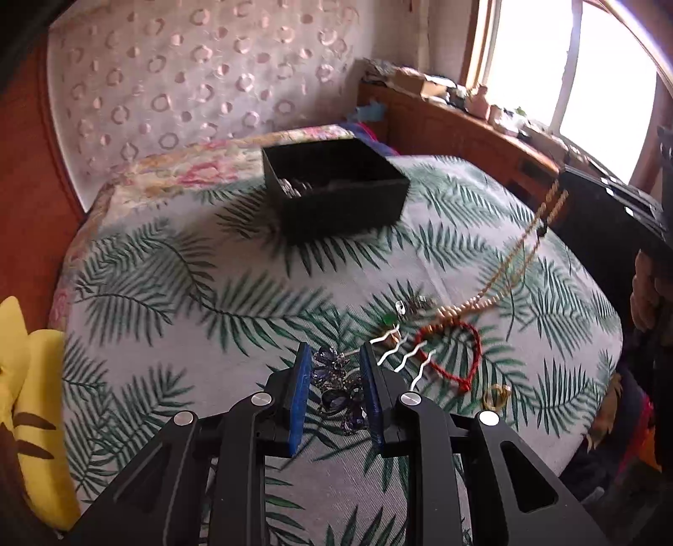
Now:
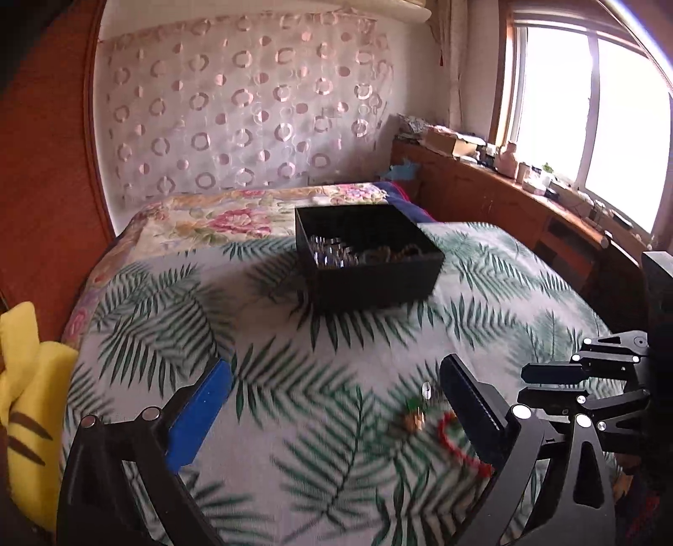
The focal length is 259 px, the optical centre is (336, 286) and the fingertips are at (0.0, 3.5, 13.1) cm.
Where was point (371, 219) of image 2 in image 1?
[337, 153]
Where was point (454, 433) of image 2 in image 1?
[432, 348]
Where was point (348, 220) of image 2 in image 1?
[314, 156]
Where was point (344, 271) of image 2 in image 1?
[312, 198]
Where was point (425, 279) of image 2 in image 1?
[392, 203]
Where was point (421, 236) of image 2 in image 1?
[387, 165]
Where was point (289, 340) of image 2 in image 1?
[265, 270]
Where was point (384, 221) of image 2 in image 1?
[351, 155]
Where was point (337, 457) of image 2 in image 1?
[320, 376]
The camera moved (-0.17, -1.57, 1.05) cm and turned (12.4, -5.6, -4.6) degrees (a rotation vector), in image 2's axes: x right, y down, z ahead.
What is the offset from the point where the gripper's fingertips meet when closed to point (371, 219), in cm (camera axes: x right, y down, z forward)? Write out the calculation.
Match in image 1: (337, 153)
Lens distortion: small
Corrected for the turn = (337, 153) rotated by (-12.4, 5.6, 4.6) degrees = (369, 218)
Parallax in x = 369 − 371 = -2 px, too small to triangulate
Depth by eye ≈ 32.4 cm
Right of the camera ≈ 4.6 cm
Down from the camera ≈ -8.6 cm
From the fingertips = (right, down, depth) − fingertips = (4.6, -8.6, 32.4) − (0.0, 3.5, 13.1) = (4.6, -12.1, 19.3) cm
Between the fingers? no
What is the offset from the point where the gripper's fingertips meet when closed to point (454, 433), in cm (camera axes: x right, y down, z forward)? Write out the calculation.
Match in image 1: (432, 348)
Lens distortion: too large to triangulate
Depth by eye ≈ 15.4 cm
Right of the camera ≈ 8.8 cm
Down from the camera ≈ 10.9 cm
From the fingertips = (right, down, depth) − fingertips = (8.8, 10.9, 15.4) − (0.0, 3.5, 13.1) = (8.8, 7.4, 2.3) cm
Between the fingers? no
